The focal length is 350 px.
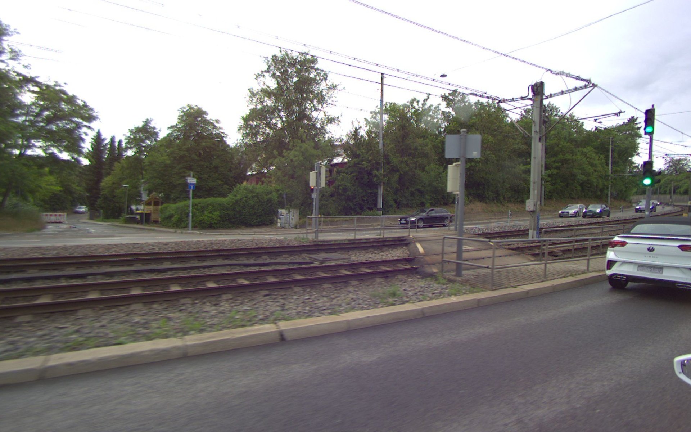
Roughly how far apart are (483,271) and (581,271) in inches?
99.8

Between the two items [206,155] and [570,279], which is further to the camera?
[206,155]

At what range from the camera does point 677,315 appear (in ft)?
18.8

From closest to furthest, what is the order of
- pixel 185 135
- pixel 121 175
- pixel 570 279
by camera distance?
pixel 570 279 → pixel 185 135 → pixel 121 175

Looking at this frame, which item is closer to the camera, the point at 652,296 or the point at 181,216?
the point at 652,296

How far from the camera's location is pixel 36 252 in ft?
31.7

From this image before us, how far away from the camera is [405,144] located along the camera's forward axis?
33055 mm

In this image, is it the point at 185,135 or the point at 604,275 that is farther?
the point at 185,135

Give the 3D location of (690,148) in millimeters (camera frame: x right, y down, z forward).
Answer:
(35955, -7097, 37222)

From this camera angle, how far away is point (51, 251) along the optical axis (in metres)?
9.79

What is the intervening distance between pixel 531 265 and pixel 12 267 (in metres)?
11.8

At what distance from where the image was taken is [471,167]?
3772 centimetres

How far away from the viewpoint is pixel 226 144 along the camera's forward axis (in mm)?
35310

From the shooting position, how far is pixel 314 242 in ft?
44.0

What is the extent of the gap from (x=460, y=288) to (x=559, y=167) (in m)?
50.2

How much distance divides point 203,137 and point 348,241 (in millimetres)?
24858

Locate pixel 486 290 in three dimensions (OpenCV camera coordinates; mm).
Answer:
(2505, 1252, 6403)

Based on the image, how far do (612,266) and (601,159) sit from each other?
66119 millimetres

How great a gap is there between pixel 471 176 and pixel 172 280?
3795 centimetres

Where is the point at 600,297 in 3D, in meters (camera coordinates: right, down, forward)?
(4.79, 1.44, 6.74)

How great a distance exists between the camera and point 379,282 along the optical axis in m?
7.32

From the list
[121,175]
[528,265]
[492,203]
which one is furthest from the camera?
[121,175]

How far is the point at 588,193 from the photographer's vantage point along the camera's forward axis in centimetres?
5826
